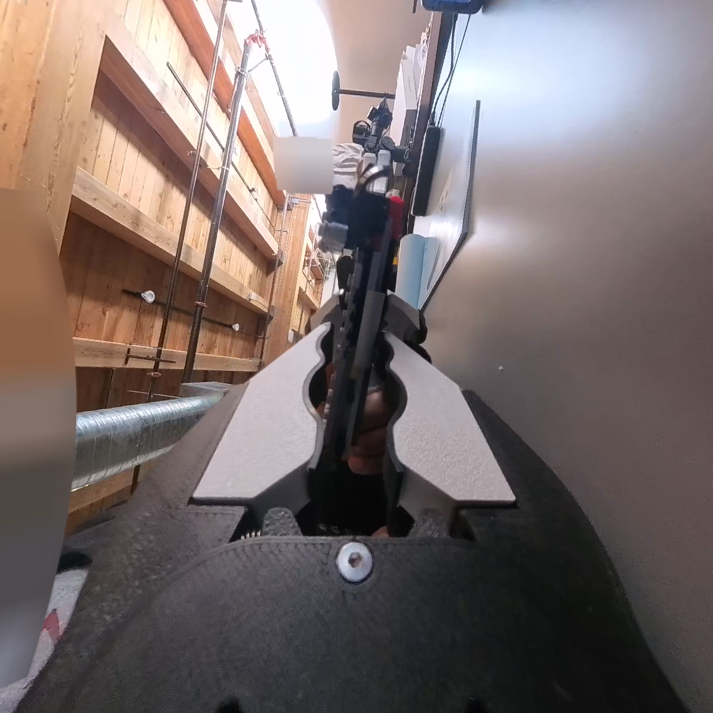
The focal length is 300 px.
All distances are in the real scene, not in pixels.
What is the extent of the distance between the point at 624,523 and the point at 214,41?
5083 mm

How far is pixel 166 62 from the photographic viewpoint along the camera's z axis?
308.7 centimetres

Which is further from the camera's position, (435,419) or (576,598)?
(435,419)

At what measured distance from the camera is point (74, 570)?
0.267 meters

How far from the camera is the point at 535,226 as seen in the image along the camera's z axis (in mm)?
123

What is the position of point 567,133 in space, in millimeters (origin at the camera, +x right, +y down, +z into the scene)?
(77, -82, 109)

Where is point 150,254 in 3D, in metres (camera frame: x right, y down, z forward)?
(-2.197, -1.090, 3.198)

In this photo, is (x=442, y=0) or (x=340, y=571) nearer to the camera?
(x=340, y=571)

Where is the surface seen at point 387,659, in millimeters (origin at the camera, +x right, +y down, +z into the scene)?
(4, 41, 41)

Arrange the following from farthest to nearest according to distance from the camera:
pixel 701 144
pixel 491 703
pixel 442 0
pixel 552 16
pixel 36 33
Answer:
pixel 36 33, pixel 442 0, pixel 552 16, pixel 701 144, pixel 491 703

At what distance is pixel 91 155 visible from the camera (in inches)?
98.35

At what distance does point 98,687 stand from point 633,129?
0.497 feet

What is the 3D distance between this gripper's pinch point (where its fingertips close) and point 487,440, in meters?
0.090

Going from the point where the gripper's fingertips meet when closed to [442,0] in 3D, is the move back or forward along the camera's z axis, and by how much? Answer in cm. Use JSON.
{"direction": "forward", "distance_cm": 13.6}

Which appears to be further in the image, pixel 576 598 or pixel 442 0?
pixel 442 0

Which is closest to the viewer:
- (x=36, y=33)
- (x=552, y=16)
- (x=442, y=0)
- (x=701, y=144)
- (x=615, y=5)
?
(x=701, y=144)

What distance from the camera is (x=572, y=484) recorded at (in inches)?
3.20

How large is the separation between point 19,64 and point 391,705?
109.06 inches

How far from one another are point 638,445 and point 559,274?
61 mm

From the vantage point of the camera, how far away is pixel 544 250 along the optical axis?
112 mm

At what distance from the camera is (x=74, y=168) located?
1.759 m

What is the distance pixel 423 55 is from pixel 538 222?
5.296 feet

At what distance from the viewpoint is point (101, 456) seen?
193.3 centimetres

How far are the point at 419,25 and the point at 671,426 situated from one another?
4.931m

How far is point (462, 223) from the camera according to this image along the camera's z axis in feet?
0.751

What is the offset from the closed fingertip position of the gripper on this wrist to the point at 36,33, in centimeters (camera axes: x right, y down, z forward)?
(-165.7, -165.9, 139.8)

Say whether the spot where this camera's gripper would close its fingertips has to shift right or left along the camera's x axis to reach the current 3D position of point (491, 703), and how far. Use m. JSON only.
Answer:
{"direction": "right", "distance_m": 0.018}
